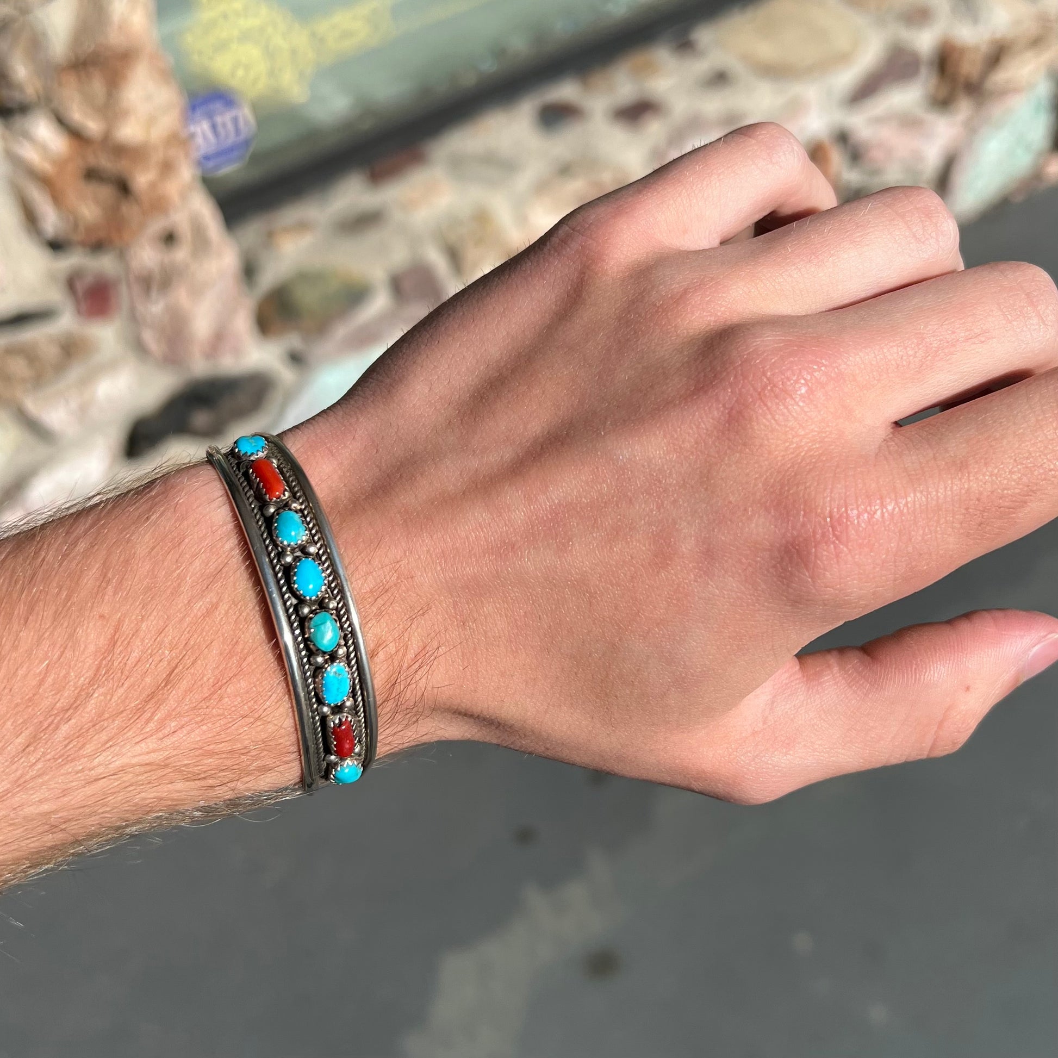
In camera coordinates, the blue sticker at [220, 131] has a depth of 146 centimeters.
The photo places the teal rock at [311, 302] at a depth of 145 centimeters.
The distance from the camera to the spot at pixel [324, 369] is 148 centimeters.
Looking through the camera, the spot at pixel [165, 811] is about 90 centimeters away.
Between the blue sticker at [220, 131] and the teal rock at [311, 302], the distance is 17 centimeters.
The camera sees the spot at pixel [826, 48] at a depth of 162 centimeters.
